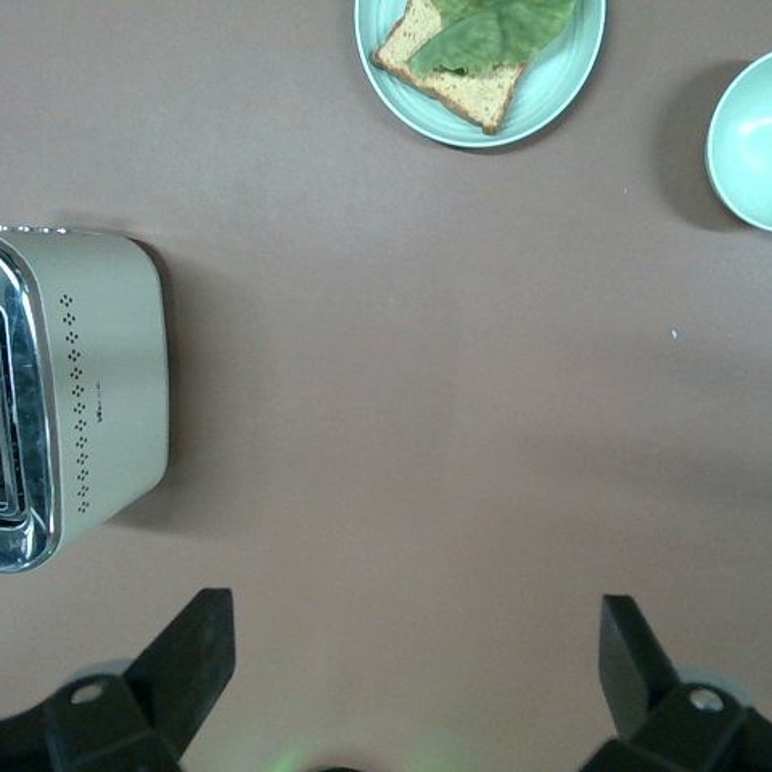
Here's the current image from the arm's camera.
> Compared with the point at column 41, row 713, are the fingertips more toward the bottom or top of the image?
The fingertips are closer to the top edge than the point at column 41, row 713.
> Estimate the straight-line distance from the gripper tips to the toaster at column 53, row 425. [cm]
Around 39.3 centimetres, I'd say.
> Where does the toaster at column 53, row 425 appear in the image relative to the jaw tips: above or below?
In the image, the toaster at column 53, row 425 is above the jaw tips.
